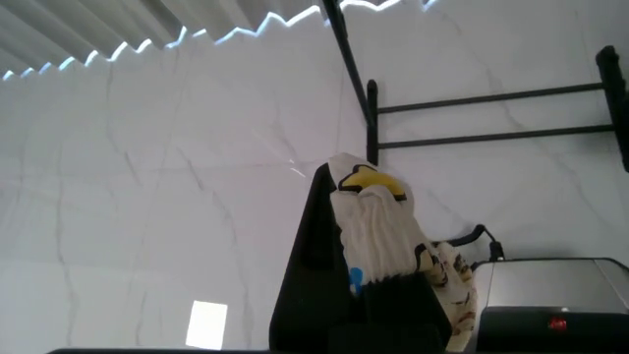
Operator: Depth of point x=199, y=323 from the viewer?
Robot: 108.2 cm
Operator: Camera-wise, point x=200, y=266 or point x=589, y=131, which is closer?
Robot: Point x=589, y=131
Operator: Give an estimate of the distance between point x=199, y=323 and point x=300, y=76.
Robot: 100.6 cm
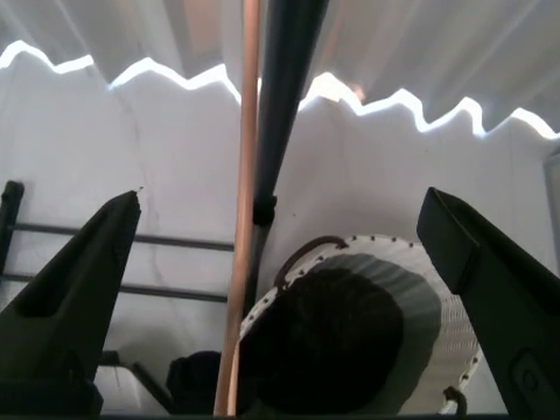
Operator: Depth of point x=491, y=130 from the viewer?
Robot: 125.4 cm
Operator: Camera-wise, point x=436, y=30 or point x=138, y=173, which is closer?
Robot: Point x=436, y=30
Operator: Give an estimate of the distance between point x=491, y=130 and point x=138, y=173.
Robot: 112.1 cm
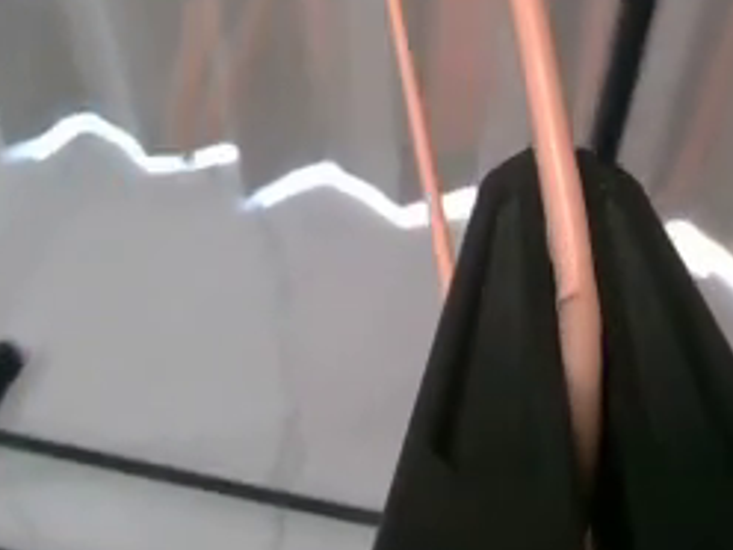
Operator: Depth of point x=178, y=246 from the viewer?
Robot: 148.1 cm
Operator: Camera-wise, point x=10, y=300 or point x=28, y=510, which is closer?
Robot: Point x=28, y=510
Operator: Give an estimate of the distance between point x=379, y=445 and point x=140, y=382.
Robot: 33.6 cm
